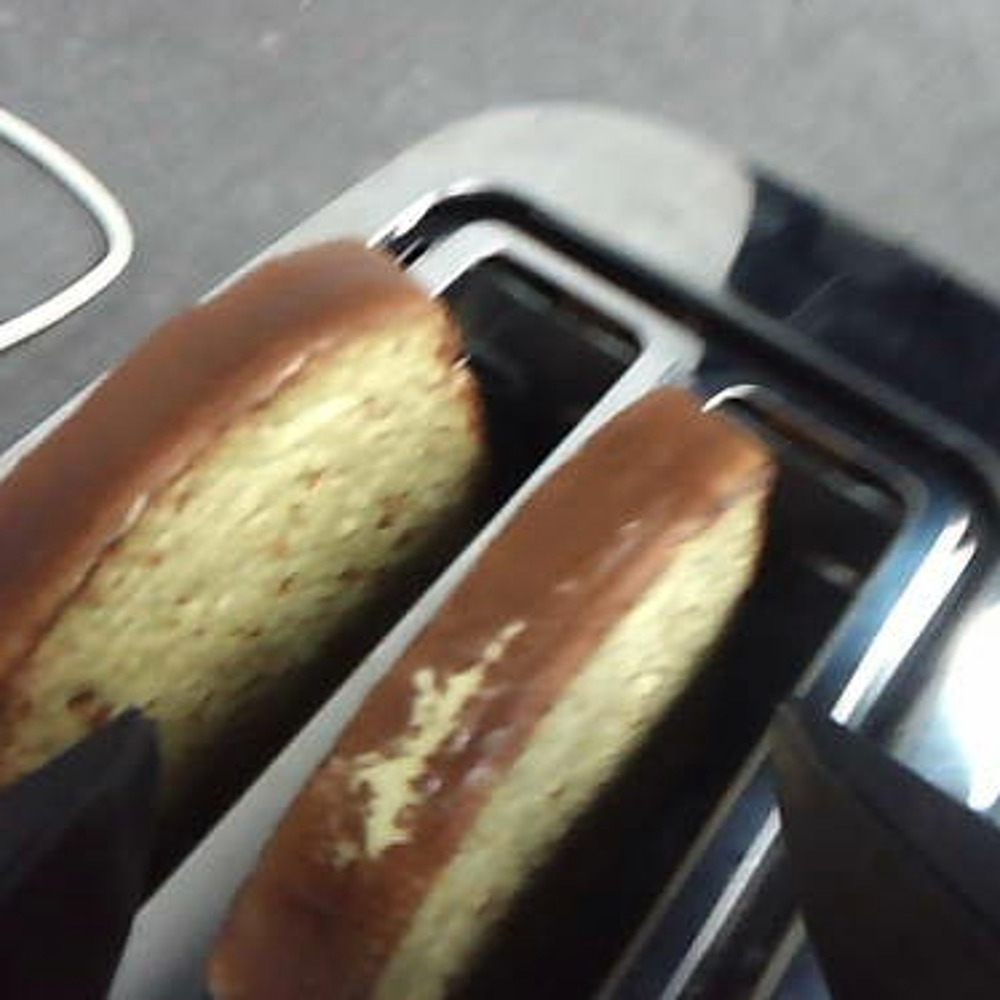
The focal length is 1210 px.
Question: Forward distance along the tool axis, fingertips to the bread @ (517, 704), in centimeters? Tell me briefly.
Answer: 1.0 cm along the approach axis.

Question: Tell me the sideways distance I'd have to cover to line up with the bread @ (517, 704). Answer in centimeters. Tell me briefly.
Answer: 0.4 cm right or so.

